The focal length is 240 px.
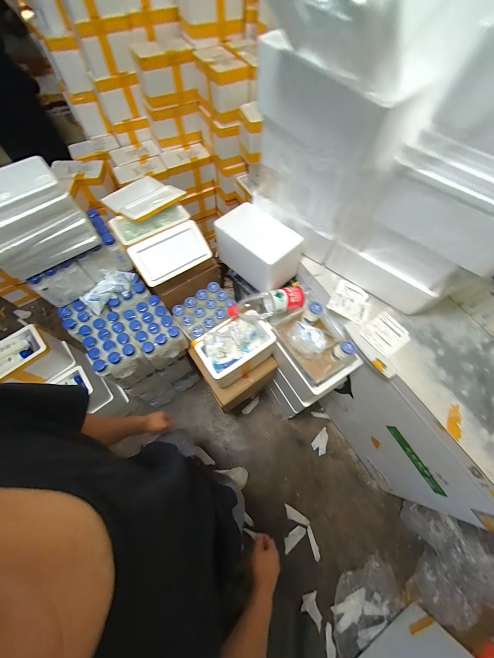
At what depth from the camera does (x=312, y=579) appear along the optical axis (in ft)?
3.625

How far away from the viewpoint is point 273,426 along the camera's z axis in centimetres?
137.1

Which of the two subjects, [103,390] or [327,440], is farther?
[327,440]

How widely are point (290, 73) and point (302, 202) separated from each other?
0.943 feet

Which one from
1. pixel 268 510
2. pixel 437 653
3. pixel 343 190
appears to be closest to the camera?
pixel 343 190

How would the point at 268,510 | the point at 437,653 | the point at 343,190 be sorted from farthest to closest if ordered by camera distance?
the point at 268,510 > the point at 437,653 > the point at 343,190

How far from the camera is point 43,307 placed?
158.5 centimetres

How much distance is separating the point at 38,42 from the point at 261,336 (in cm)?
183.5

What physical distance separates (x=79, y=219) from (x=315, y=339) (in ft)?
2.644

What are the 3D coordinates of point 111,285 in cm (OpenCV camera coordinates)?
(-48.1, -15.5, 85.3)

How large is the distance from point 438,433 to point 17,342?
1.453 m

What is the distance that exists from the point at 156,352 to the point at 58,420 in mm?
531

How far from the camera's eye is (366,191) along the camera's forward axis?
0.589 m

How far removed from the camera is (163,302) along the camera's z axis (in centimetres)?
93.0

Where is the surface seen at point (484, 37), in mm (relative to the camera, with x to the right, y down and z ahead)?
(346, -426, 350)

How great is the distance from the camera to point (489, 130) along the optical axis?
0.431 metres

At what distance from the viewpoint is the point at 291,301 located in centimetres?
83.5

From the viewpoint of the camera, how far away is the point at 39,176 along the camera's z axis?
59.4 centimetres

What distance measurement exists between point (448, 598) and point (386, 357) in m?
1.110

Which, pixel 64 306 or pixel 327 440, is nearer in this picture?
pixel 64 306

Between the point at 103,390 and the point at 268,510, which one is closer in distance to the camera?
the point at 103,390

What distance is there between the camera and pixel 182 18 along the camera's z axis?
1.034 meters

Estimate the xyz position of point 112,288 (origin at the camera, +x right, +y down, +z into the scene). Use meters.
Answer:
(-0.478, -0.144, 0.853)
